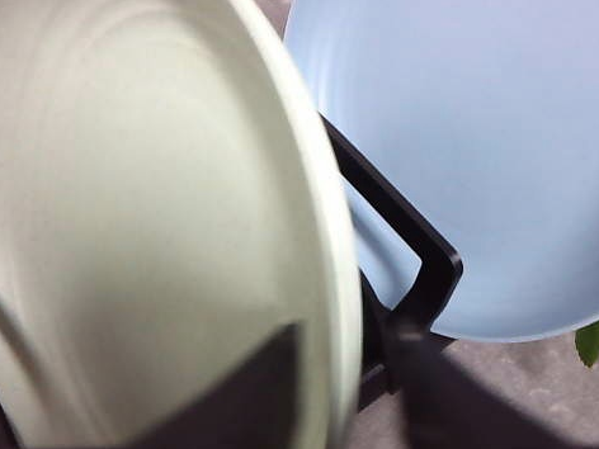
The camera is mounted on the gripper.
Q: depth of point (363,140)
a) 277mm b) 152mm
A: a
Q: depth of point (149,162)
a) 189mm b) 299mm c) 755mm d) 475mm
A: a
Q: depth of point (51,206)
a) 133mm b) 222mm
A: b
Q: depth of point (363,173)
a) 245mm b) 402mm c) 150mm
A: a
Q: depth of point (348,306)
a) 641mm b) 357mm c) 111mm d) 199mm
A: c
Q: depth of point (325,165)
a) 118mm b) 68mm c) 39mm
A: a
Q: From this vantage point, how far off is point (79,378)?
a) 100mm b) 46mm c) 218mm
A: c
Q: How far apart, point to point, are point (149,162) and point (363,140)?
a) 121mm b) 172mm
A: a
